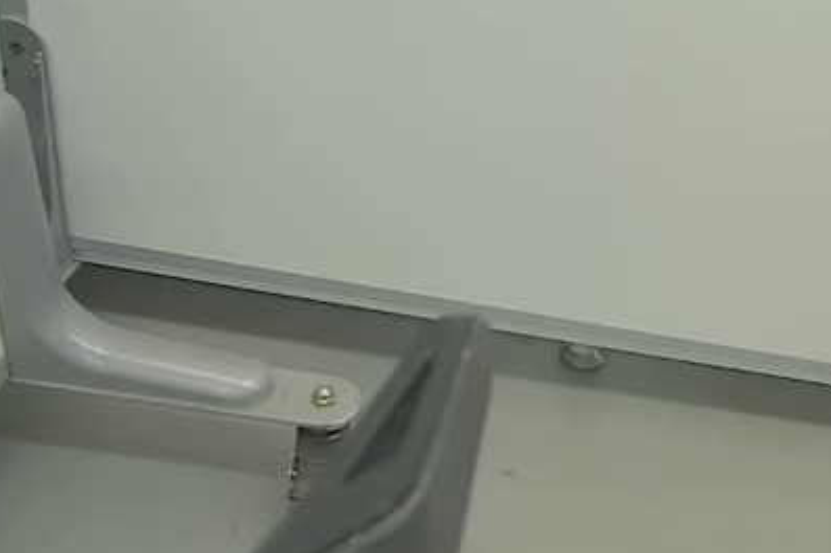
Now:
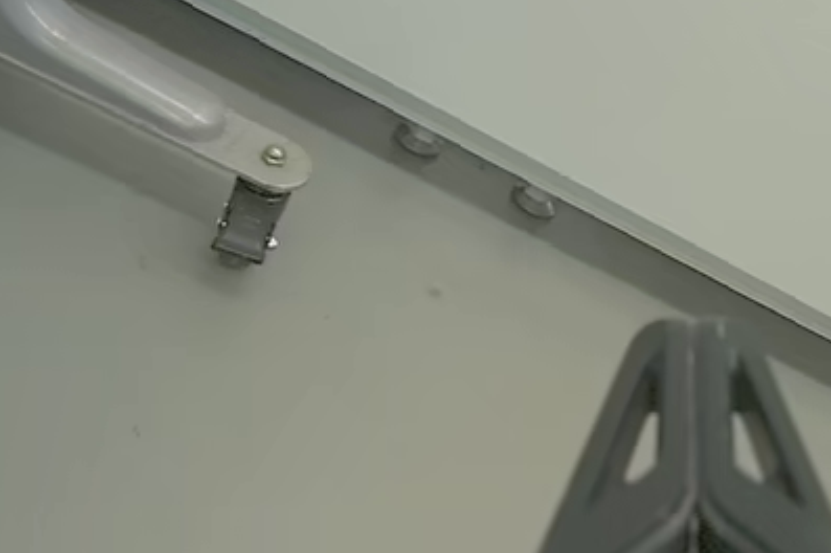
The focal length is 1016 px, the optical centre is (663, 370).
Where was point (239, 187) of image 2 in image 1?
[301, 435]
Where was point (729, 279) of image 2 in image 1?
[776, 368]
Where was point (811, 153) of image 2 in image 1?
[810, 229]
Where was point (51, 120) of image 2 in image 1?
[121, 425]
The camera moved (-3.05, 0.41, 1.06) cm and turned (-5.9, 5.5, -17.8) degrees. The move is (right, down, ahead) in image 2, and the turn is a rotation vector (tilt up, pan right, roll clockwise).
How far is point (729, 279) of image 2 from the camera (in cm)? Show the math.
Match in image 1: (776, 368)
Lens distortion: small
With the camera's turn undone = (776, 368) rotated by (5.9, -5.5, 17.8) degrees = (691, 285)
Parallax in x = 691 - 729 = -38 px
Pixels from centre = 691 - 663 = 28 px
Depth = (focal length · move right - pixels from centre · move ahead) / parallax = (1016 · (-3.05) - 28 · 1.06) / (-38) = (-3098.8 - 29.68) / (-38) = -3128.48 / (-38) = 82.3 cm
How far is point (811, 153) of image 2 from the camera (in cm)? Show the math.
Match in image 1: (810, 229)
Lens distortion: small
With the camera's turn undone = (810, 229) rotated by (5.9, -5.5, 17.8) degrees = (767, 162)
Parallax in x = 767 - 811 = -44 px
Pixels from centre = 767 - 663 = 104 px
Depth = (focal length · move right - pixels from centre · move ahead) / parallax = (1016 · (-3.05) - 104 · 1.06) / (-44) = (-3098.8 - 110.24) / (-44) = -3209.04 / (-44) = 72.9 cm
